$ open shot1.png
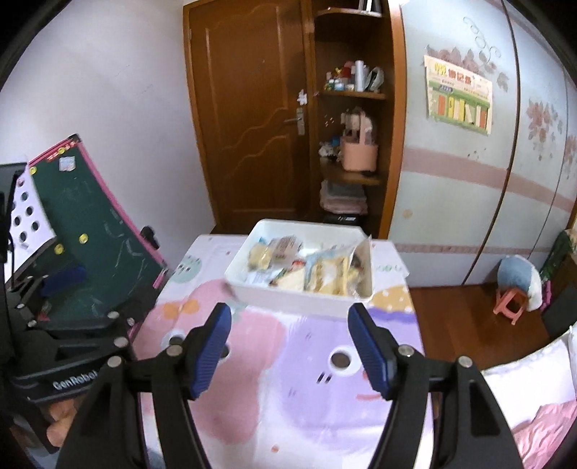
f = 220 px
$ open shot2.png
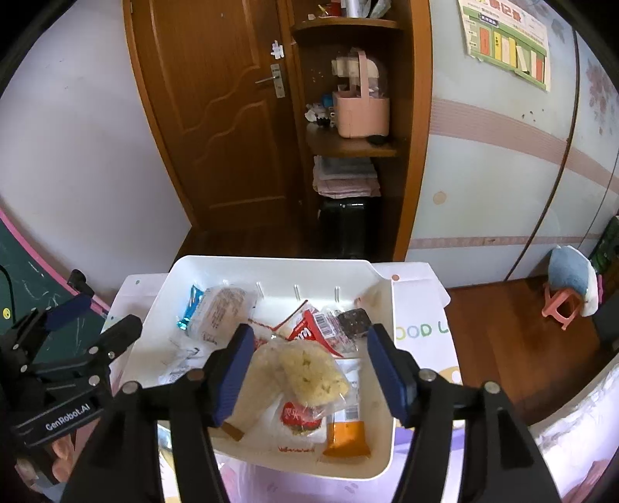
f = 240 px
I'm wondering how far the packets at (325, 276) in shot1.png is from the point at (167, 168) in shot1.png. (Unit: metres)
About 1.249 m.
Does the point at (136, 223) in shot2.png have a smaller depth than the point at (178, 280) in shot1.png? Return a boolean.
False
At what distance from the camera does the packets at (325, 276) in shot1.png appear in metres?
About 0.477 m.
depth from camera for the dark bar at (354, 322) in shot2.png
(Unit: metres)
About 0.306 m.
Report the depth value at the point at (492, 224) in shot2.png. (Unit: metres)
About 0.768 m.
